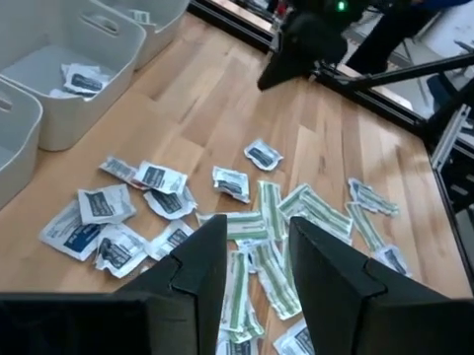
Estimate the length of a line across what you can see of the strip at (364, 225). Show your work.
Physical size ≈ 7.7 cm
Endpoints: (351, 202), (378, 249)
Apparent size = √((378 - 351)² + (249 - 202)²) = 54 px
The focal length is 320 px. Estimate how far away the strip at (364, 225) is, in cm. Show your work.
Distance = focal length · physical size / apparent size = 320 · 7.7 / 54 = 45.6 cm
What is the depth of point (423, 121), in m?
0.751
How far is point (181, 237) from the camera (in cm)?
33.5
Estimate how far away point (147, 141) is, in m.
0.404
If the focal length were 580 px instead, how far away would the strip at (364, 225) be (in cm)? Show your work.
Distance = focal length · physical size / apparent size = 580 · 7.7 / 54 = 82.7 cm
